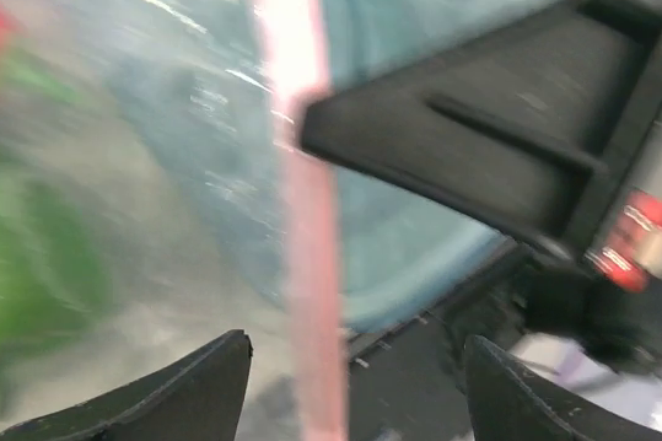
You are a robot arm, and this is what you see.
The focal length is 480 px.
the green pepper @ (46, 278) depth along approach from the gripper tips: 0.052 meters
the green pepper @ (46, 278) side relative to gripper (left/right): left
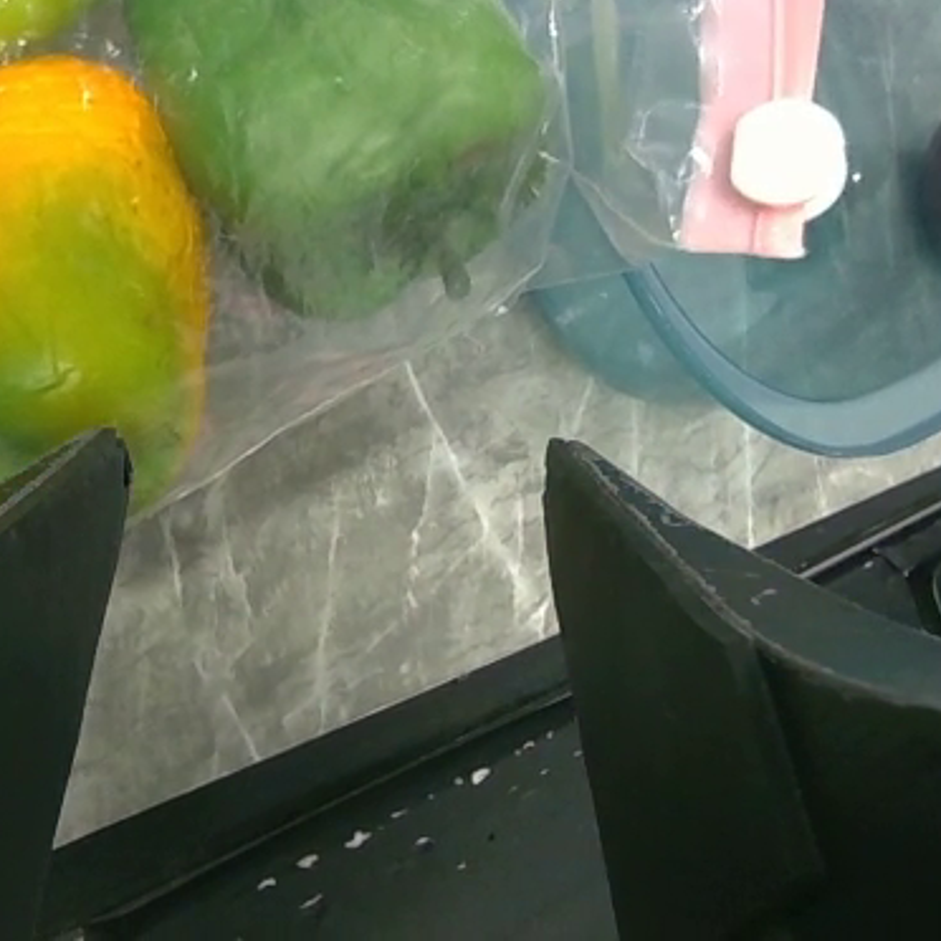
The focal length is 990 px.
the food @ (49, 284) depth along approach from the gripper tips: 0.018 meters
the food @ (49, 284) side relative to gripper (left/right): left
